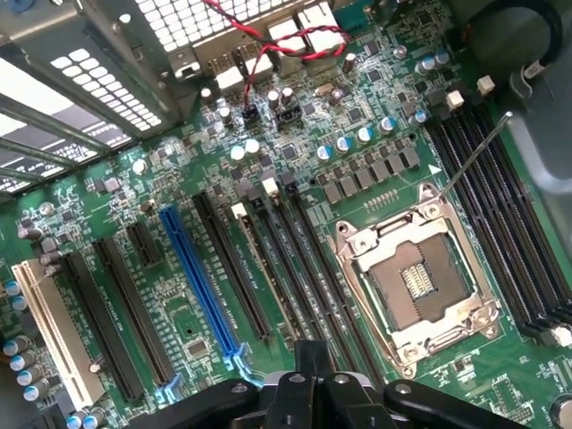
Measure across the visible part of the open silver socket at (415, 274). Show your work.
Physical size: about 8.3 cm
Opposite edges: (388, 219), (449, 345)
Apparent size = sqrt((449 - 388)^2 + (345 - 219)^2) = 140 px
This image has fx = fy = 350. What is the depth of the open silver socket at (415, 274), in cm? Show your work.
Distance = focal length * physical size / apparent size = 350 * 8.3 / 140 = 20.8 cm
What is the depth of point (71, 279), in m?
0.193
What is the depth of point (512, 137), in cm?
21.6
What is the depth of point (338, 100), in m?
0.205
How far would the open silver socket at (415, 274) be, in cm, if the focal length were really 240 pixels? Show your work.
Distance = focal length * physical size / apparent size = 240 * 8.3 / 140 = 14.2 cm
